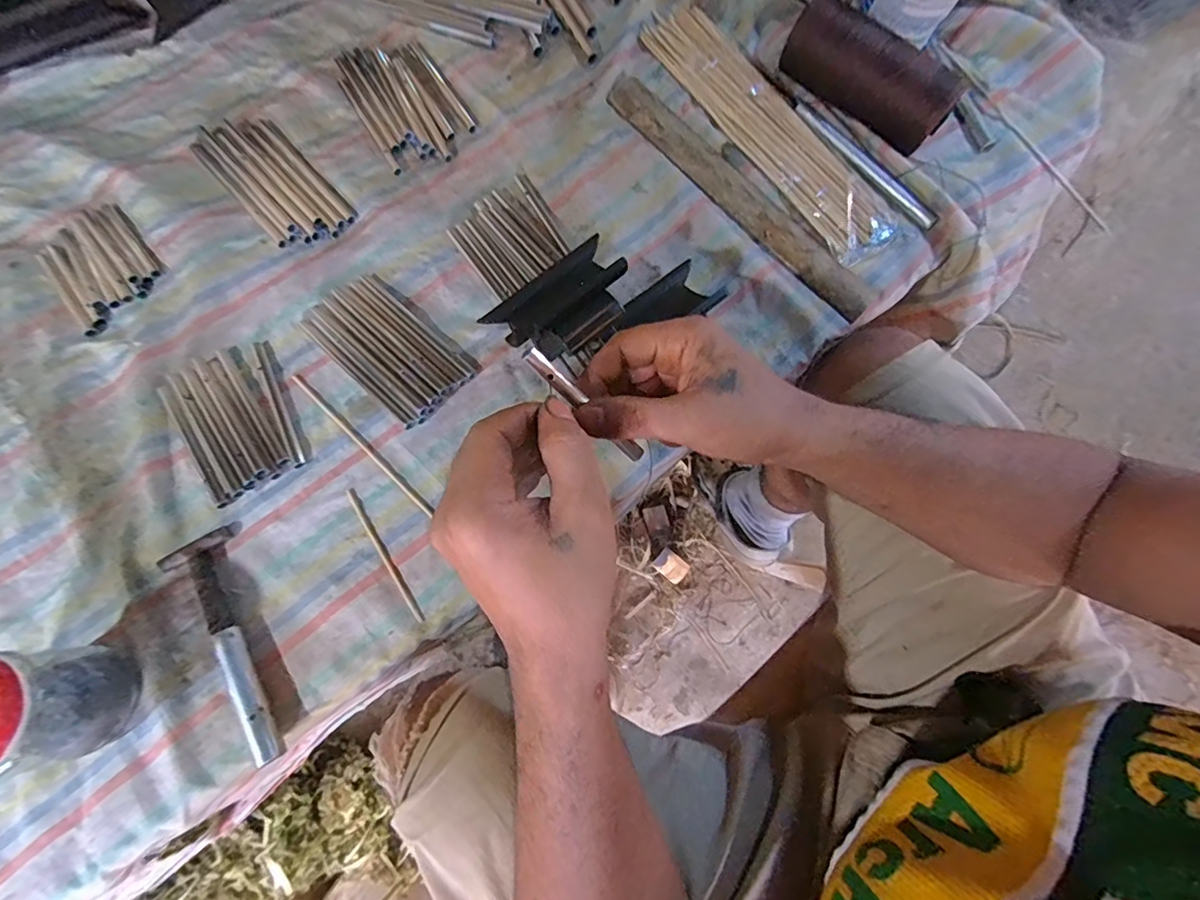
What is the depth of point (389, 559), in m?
0.381
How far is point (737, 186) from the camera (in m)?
0.466
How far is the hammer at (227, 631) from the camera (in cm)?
35.3
